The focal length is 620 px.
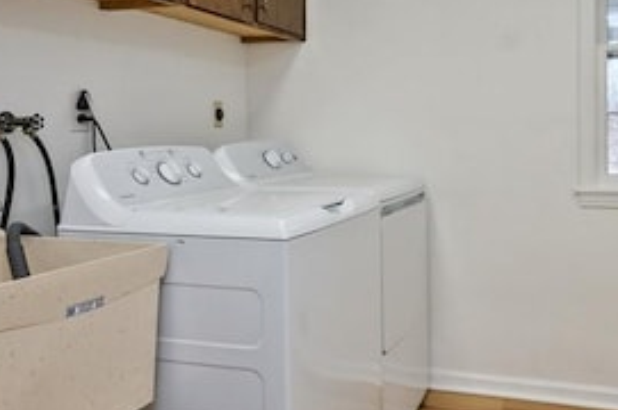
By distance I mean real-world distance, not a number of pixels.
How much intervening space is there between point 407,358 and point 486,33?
135cm

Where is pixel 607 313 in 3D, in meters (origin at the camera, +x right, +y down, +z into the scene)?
(1.21, 0.43, 2.40)

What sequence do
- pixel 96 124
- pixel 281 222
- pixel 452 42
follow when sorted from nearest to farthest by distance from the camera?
1. pixel 281 222
2. pixel 96 124
3. pixel 452 42

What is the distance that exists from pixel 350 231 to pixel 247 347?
443mm

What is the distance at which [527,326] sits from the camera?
2.55 meters

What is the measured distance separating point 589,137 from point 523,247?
0.53 metres

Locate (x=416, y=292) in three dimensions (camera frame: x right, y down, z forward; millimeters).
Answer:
(437, 338, 2456)

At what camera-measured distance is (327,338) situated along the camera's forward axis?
5.46ft

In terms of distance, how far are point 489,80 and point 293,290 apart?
1.47 m

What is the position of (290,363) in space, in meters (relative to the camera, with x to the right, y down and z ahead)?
(-0.03, 0.36, 1.49)

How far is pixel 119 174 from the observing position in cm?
178

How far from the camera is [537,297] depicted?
252cm

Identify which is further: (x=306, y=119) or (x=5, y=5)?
(x=306, y=119)

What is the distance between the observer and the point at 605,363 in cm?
243

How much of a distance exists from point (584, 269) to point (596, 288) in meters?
0.08

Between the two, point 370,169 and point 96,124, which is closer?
point 96,124

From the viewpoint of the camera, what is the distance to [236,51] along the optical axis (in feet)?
9.49

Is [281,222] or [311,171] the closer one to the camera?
[281,222]

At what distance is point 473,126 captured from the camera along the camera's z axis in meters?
2.55

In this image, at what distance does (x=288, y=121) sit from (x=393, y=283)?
1044 millimetres

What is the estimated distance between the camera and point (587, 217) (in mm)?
2396

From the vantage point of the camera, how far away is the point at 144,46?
7.67 feet

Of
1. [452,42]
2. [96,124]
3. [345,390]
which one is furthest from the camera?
[452,42]
